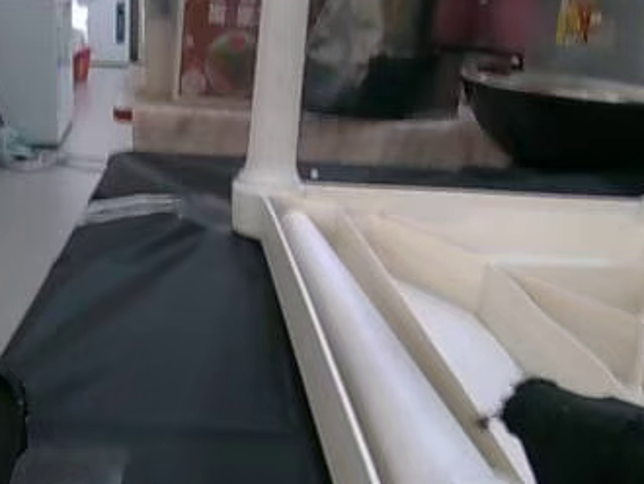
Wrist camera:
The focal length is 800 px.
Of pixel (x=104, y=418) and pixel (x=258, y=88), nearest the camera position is pixel (x=104, y=418).
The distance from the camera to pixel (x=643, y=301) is 496 mm.
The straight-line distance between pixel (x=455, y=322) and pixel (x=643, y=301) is 114 mm.
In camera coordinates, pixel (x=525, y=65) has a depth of 1093 mm.
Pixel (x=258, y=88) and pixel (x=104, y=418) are 332 mm apart.
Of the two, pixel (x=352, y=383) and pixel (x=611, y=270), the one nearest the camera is pixel (x=352, y=383).
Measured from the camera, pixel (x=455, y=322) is 476 mm away.
